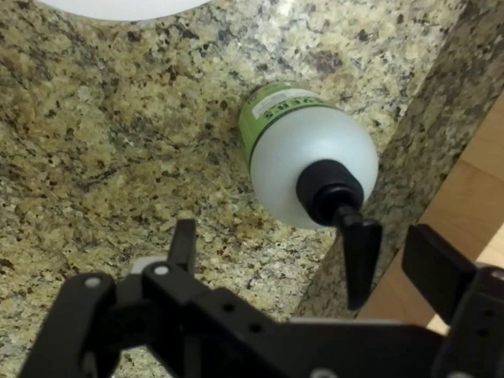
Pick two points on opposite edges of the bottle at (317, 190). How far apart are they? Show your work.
Physical span ≈ 5.9 cm
Edge pixels: (281, 221), (373, 144)
Apparent span = √((373 - 281)² + (221 - 144)²) = 120 px
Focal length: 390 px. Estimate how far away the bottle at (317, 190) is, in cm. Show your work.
Distance = focal length · physical span / apparent span = 390 · 5.9 / 120 = 19.2 cm
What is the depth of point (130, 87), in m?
0.287
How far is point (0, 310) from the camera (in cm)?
36.6
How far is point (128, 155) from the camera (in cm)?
30.9
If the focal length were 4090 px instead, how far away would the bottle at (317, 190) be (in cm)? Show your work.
Distance = focal length · physical span / apparent span = 4090 · 5.9 / 120 = 201.1 cm
